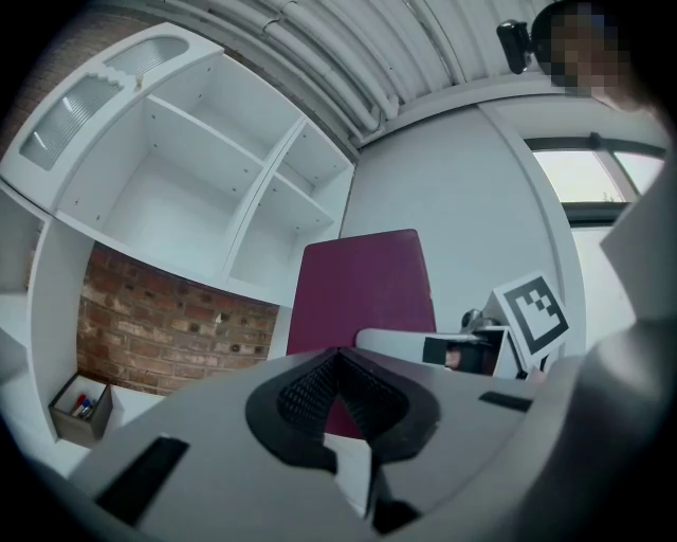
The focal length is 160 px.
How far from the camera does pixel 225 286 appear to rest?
0.966 feet

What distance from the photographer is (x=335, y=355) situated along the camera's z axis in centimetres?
9.9

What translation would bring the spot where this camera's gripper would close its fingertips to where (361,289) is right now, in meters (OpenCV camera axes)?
(0.016, -0.033, 0.057)

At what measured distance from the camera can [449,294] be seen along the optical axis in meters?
0.561

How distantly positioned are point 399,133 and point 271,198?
1313 mm

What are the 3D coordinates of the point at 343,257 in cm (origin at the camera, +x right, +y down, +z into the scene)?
(0.6, -1.5, 19.3)

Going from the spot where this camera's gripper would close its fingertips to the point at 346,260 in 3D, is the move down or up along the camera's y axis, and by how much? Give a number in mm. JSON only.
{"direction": "up", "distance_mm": 64}

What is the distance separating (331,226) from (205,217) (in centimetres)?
44.2

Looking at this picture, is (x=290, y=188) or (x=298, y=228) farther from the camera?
(x=298, y=228)

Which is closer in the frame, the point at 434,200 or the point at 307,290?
the point at 307,290

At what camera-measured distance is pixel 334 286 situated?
17.9 cm

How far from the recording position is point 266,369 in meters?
0.070

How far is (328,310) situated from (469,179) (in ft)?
3.177

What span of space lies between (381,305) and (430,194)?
869 mm

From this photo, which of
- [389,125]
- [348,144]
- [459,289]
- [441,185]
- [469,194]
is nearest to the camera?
[459,289]

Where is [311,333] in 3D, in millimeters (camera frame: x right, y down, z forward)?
(-29, 69, 164)

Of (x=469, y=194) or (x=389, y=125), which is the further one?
(x=389, y=125)

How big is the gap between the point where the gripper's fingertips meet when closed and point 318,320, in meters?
0.064

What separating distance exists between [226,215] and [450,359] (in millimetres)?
674

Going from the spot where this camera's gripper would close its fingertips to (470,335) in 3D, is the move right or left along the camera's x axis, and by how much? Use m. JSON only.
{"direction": "right", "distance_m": 0.090}

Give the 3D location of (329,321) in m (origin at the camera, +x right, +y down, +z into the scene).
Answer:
(-0.009, 0.054, 0.163)

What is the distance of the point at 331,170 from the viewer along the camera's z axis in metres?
0.674

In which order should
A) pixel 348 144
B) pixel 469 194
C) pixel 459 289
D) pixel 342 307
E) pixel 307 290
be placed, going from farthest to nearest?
pixel 348 144 → pixel 469 194 → pixel 459 289 → pixel 307 290 → pixel 342 307

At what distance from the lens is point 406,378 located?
0.063 meters

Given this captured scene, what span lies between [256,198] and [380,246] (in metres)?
0.332

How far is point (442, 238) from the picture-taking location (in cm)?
64.2

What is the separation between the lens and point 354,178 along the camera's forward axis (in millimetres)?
1188
